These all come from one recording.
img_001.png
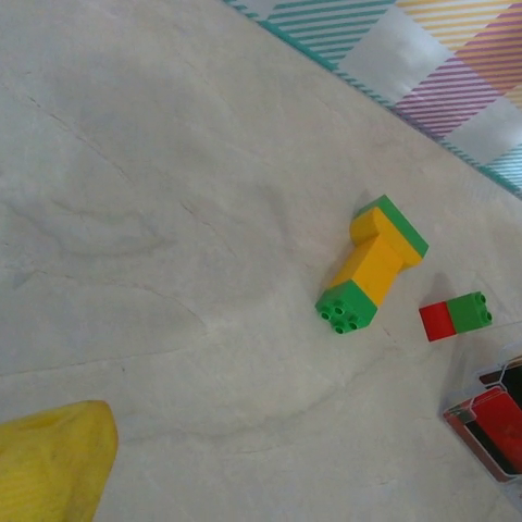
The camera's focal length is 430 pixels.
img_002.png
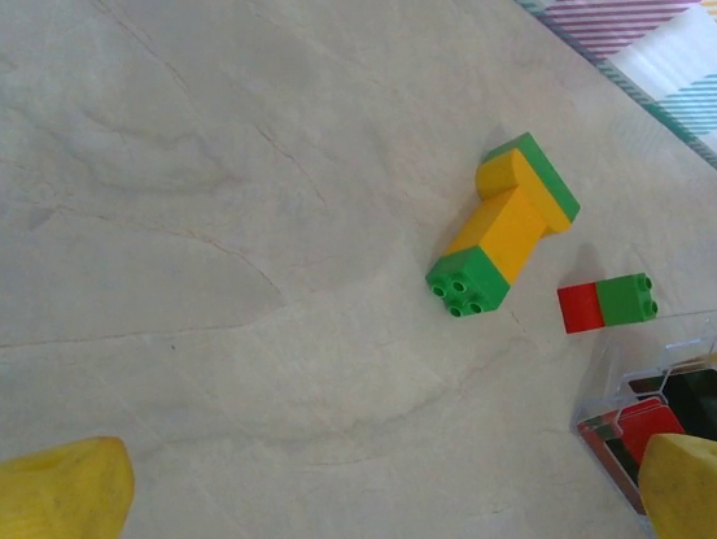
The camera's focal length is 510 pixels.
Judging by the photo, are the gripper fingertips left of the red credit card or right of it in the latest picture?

Left.

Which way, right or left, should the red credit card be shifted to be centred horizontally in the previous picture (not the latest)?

Left.

